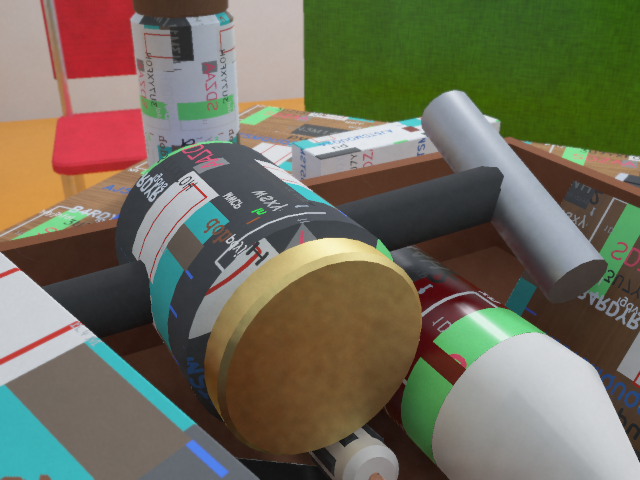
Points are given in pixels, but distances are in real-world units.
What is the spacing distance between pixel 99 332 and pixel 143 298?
0.020 m

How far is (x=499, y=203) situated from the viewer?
0.287 m

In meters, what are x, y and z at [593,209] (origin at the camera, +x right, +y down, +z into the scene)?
(0.121, -0.013, 0.300)

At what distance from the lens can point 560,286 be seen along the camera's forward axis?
26.7 cm

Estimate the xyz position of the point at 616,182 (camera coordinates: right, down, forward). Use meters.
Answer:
(0.160, -0.031, 0.367)

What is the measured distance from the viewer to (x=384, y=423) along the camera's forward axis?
304 mm

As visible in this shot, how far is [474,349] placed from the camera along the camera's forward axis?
0.809 feet

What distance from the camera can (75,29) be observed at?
1798 mm

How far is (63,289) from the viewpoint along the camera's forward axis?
0.807 ft

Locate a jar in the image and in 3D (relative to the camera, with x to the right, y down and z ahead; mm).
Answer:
[269, 297], at (-15, 17, 202)

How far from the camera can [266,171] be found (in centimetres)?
26.5

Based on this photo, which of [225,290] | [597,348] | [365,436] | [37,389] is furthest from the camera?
[597,348]

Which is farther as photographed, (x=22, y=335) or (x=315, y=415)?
(x=315, y=415)

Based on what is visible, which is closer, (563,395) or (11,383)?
(11,383)

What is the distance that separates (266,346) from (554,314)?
0.153m

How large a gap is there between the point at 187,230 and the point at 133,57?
177.0 cm

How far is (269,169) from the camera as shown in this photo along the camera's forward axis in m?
0.269

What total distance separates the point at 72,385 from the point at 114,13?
6.089 ft
